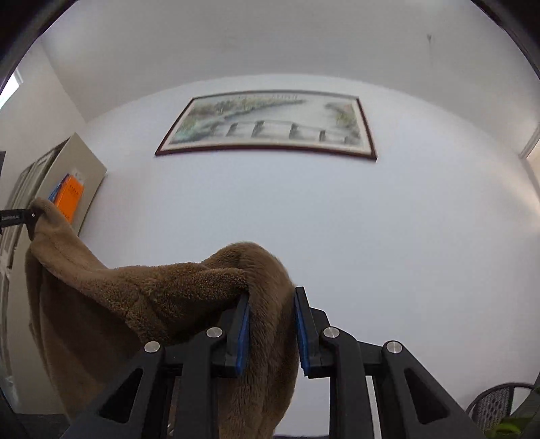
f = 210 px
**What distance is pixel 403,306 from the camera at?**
About 54 centimetres.

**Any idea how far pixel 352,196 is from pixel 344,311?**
About 40 centimetres.

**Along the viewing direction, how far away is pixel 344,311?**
About 56 centimetres.

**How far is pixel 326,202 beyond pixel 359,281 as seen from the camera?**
About 11 centimetres.

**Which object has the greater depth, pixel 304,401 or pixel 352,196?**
Pixel 352,196.

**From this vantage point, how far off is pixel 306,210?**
About 70 centimetres.

